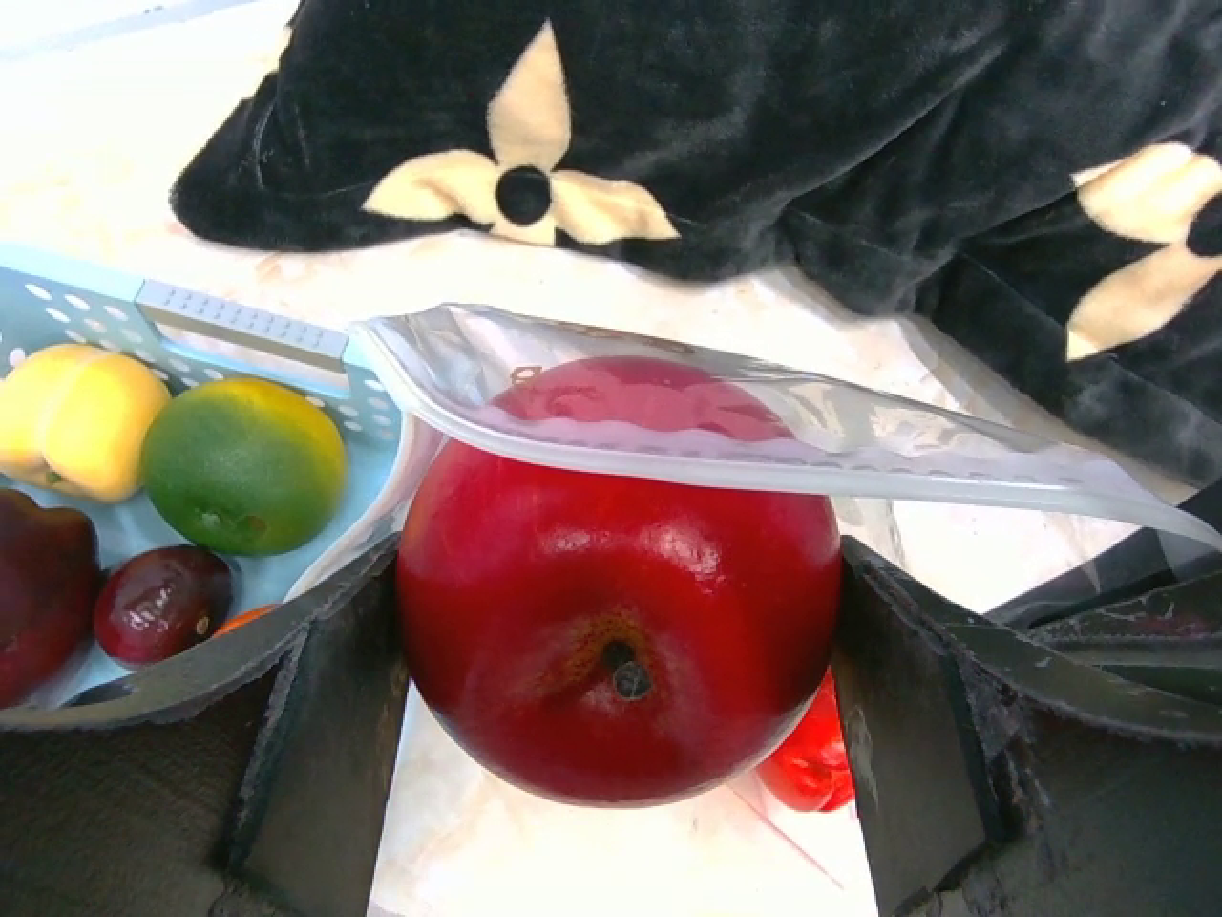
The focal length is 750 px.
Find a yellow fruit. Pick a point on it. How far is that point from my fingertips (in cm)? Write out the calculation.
Where the fingertips would meet: at (625, 555), depth ~ 14.9 cm
Yellow fruit: at (79, 405), depth ~ 28.8 cm
Ahead = object depth - fingertip depth = 28.8 - 14.9 = 13.9 cm
Right of the fingertips ~ -21.3 cm
Down from the fingertips ~ -4.0 cm
Distance = sqrt(ahead**2 + right**2 + down**2) = sqrt(13.9**2 + (-21.3)**2 + (-4.0)**2) = 25.7 cm
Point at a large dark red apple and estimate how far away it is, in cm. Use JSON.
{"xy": [617, 639], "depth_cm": 10.7}
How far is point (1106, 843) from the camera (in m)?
0.061
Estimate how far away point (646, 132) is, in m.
0.357
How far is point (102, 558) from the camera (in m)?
0.317
